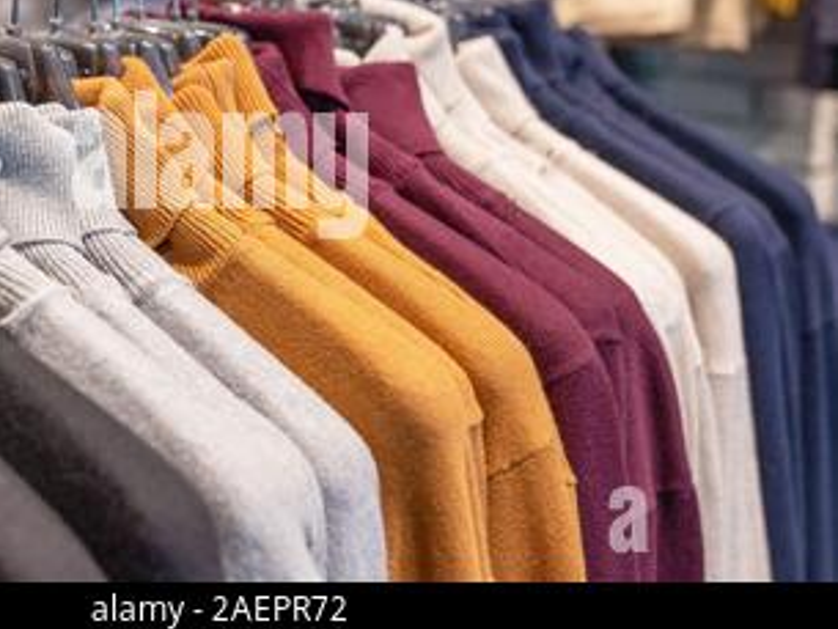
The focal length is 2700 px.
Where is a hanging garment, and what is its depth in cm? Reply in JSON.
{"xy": [718, 218], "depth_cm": 176.4}
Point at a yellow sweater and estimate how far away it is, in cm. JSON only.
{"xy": [438, 319], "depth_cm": 139.2}
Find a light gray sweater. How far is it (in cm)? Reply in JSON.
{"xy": [171, 306], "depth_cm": 131.0}
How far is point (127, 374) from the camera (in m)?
1.216
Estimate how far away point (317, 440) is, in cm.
126.4
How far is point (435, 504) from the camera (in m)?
1.325
